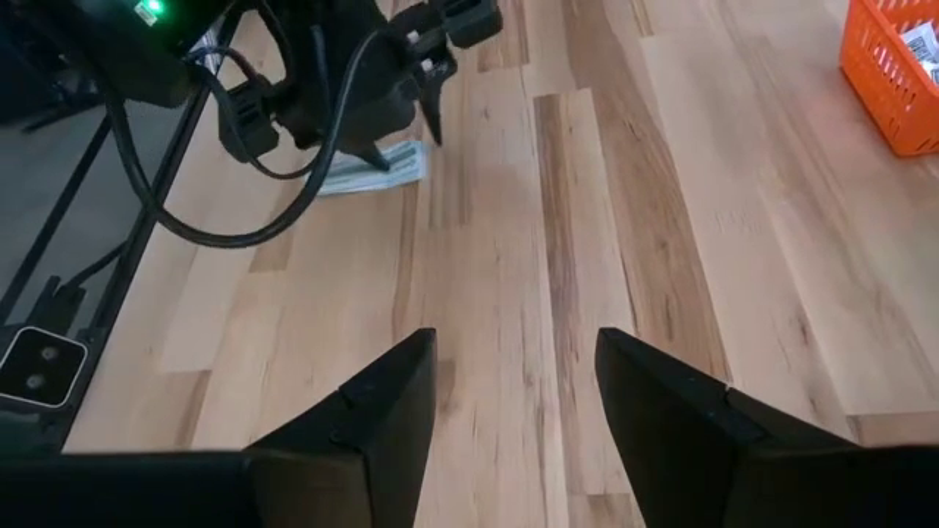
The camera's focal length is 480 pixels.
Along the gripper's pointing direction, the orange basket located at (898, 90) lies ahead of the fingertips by 0.18 m.
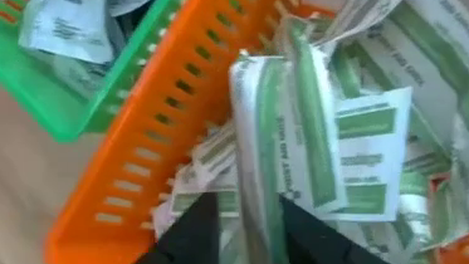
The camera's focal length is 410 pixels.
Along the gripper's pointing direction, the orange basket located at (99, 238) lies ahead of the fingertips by 0.03 m.
